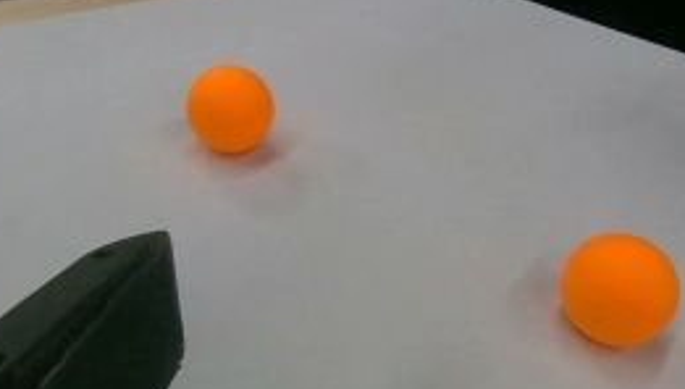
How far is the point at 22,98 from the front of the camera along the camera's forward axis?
1.015 feet

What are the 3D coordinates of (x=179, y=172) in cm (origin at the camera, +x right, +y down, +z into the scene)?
(-7.3, -1.0, 26.6)

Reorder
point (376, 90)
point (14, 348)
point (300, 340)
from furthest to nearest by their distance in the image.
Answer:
point (376, 90) > point (300, 340) > point (14, 348)

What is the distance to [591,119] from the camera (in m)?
0.338

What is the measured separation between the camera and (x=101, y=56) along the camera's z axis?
355 mm

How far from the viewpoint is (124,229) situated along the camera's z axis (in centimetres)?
23.3

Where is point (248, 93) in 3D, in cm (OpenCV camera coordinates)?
(-4.1, -4.5, 26.0)

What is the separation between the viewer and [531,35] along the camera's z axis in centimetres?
44.5

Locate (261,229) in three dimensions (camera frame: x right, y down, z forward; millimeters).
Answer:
(-33, 15, 238)

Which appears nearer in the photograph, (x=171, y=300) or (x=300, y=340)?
(x=171, y=300)

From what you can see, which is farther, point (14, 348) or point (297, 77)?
point (297, 77)

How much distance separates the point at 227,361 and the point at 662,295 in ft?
0.474

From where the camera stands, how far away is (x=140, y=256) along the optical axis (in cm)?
8.0

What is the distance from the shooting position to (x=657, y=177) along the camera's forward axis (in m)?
0.291

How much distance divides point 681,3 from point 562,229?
0.656 metres

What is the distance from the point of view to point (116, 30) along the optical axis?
0.386 m

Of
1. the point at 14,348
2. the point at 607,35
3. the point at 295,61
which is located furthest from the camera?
the point at 607,35

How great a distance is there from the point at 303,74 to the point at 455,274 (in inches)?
7.18

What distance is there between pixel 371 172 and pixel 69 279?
20.8 cm

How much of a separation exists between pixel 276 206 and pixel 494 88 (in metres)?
0.183

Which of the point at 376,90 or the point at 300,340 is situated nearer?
the point at 300,340

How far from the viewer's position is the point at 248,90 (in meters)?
0.261

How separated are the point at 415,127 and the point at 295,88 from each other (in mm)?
77
